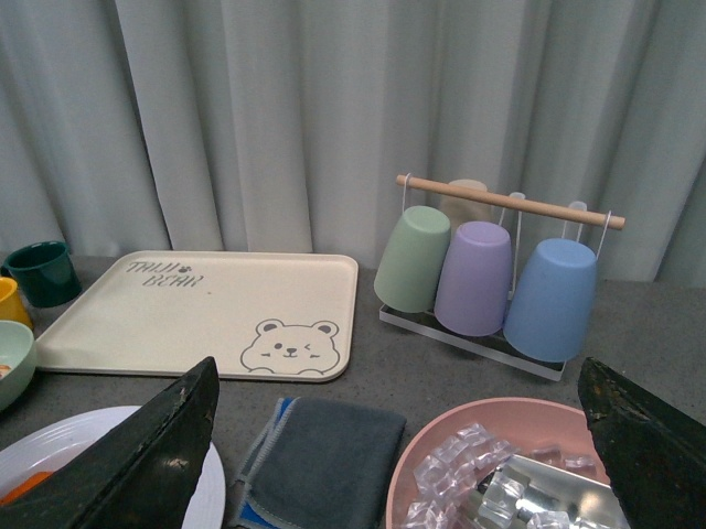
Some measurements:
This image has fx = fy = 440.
Seen from the camera, of the spot at pixel <434, 306> and the spot at pixel <50, 149> the further one is the spot at pixel <50, 149>.
The nearer to the camera, of the spot at pixel <353, 219> and the spot at pixel <441, 203>, is the spot at pixel <441, 203>.
The spot at pixel <186, 341> appears at a camera distance of 546 mm.
The camera's distance to the spot at pixel <182, 358> comes out to 519 mm.
The camera is separated from the spot at pixel <622, 482> by 86 mm.
